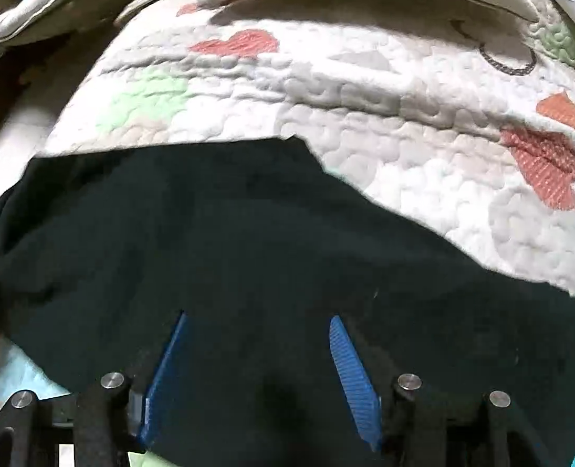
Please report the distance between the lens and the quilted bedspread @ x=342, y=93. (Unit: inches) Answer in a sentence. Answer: The distance from the camera to the quilted bedspread @ x=342, y=93 is 9.4 inches.
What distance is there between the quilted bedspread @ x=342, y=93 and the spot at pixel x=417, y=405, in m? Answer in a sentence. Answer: The direct distance between the quilted bedspread @ x=342, y=93 and the spot at pixel x=417, y=405 works out to 0.232 meters.
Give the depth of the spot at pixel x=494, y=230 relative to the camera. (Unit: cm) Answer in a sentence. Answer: The camera sees the spot at pixel x=494, y=230 at a depth of 21.0 centimeters.
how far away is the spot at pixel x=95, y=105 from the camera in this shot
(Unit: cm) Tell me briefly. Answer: The spot at pixel x=95, y=105 sits 28.1 centimeters from the camera.
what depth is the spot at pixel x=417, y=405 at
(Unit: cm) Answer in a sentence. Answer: In this image, the depth of the spot at pixel x=417, y=405 is roughly 6.8 centimeters.
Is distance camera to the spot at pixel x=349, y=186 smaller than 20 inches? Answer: Yes.
